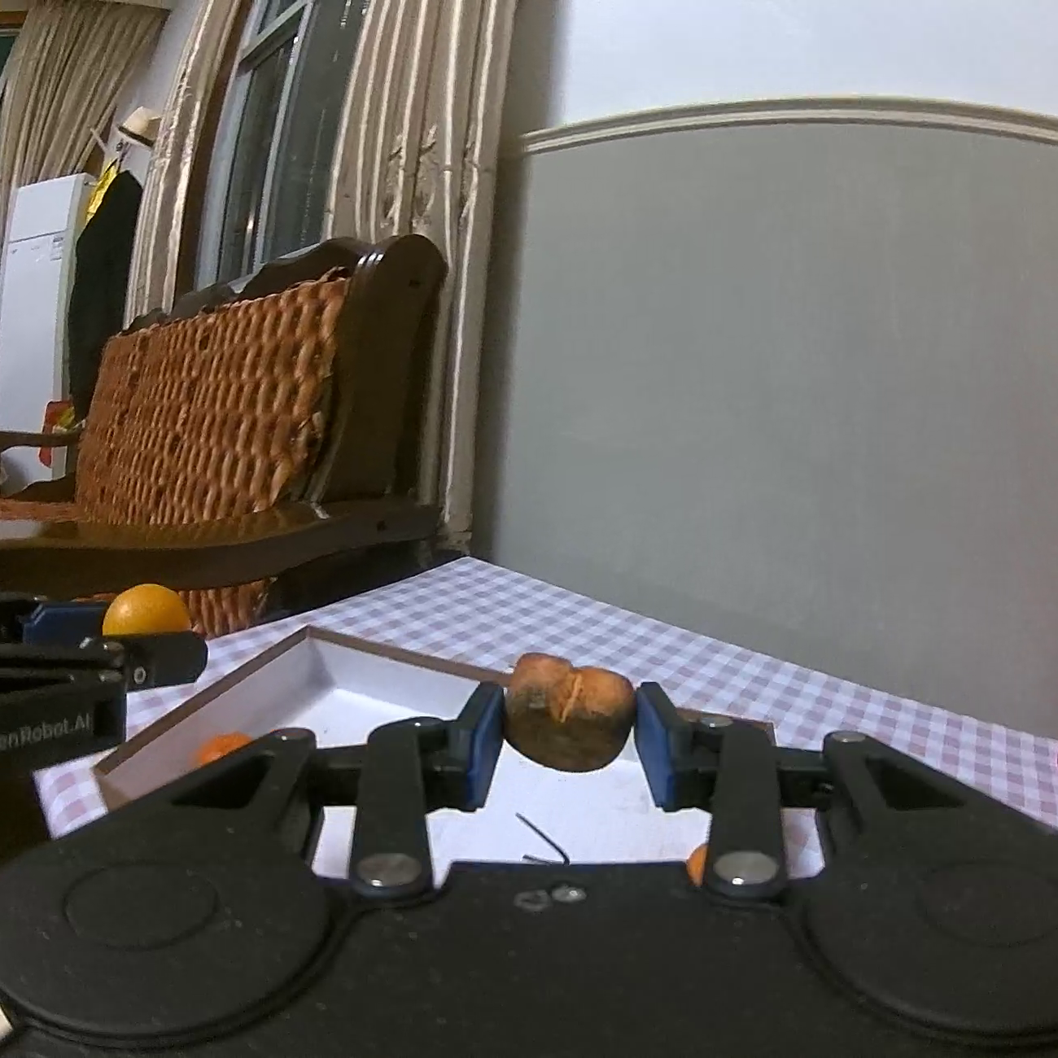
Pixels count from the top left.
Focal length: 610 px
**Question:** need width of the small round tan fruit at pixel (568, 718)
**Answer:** 0.029 metres

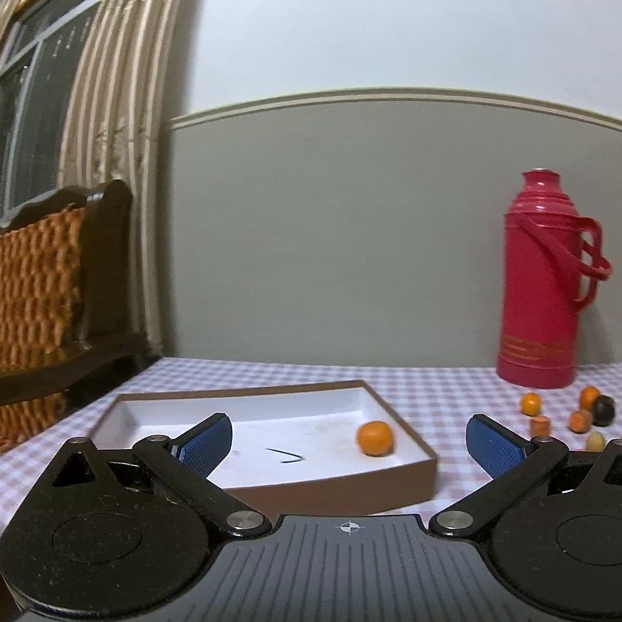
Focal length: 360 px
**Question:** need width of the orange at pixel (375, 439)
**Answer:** 0.038 metres

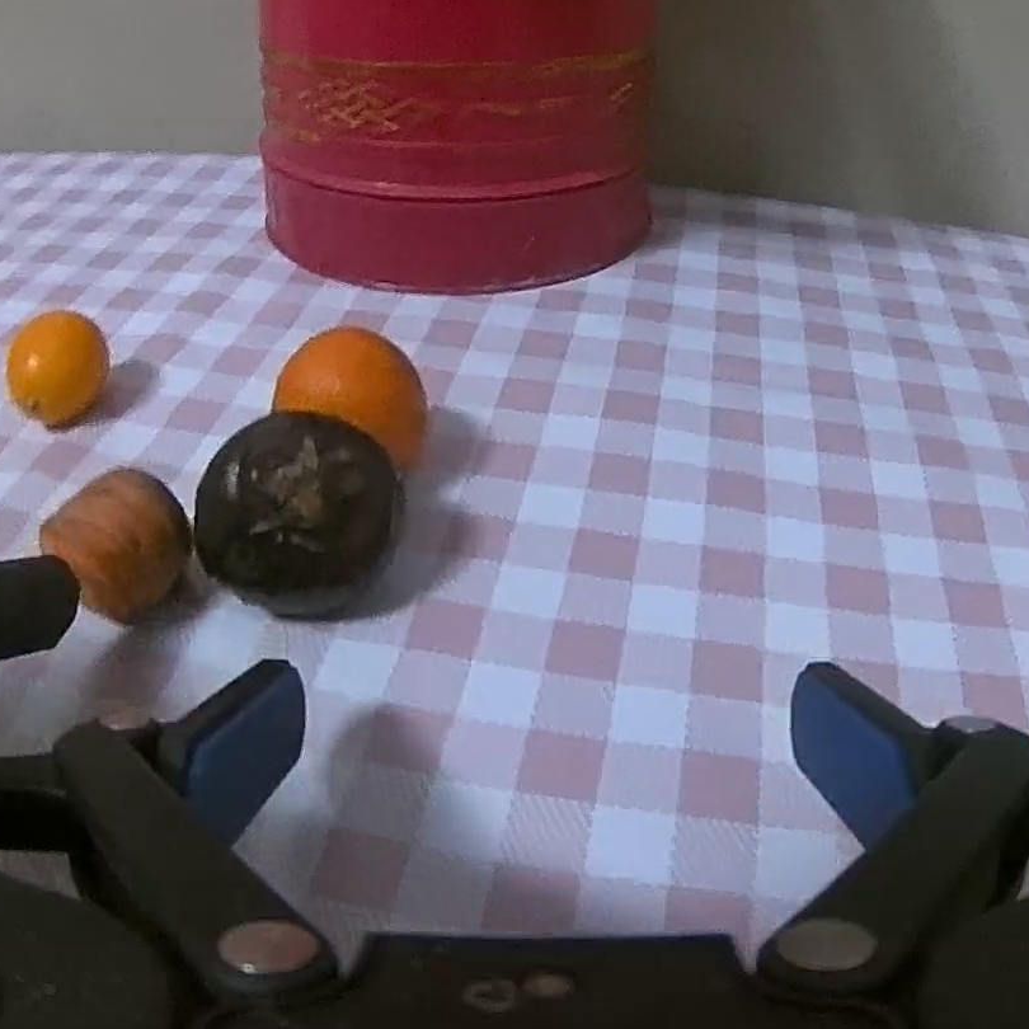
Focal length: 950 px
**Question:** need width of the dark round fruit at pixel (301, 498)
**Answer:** 0.042 metres

